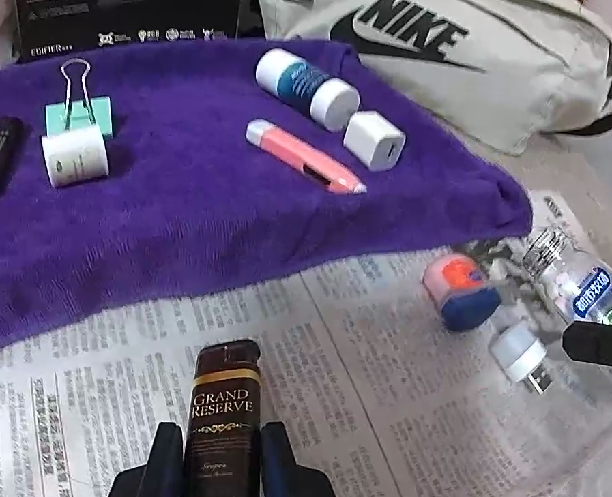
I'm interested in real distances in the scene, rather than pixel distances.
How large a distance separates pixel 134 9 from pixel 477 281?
0.356m

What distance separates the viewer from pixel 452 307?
0.187m

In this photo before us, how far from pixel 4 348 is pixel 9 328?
0.043 feet

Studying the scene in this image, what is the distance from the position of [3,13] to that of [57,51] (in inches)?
2.74

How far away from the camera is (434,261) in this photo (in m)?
0.209

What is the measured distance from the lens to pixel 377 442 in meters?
0.146

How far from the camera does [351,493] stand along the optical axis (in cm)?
12.9

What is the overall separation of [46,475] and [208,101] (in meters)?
0.258

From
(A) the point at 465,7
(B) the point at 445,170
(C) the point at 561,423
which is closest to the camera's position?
(C) the point at 561,423

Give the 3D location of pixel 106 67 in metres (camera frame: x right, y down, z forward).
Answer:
(-0.134, -0.139, 0.259)

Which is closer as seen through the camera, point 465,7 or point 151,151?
point 151,151

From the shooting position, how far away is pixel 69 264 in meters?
0.129

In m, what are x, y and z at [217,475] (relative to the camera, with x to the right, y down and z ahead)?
(-0.022, 0.059, 0.097)

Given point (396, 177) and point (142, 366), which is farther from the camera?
point (396, 177)

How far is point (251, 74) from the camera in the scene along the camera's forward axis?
1.038ft

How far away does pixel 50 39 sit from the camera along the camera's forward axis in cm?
30.1

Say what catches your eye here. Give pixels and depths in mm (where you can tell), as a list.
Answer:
- grey Nike bag [424, 26]: 333 mm
- pink cutter [305, 156]: 240 mm
- white charger [373, 139]: 255 mm
- white roll [74, 159]: 182 mm
- teal binder clip [80, 112]: 221 mm
- purple towel [117, 224]

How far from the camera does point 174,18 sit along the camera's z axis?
1.134 ft
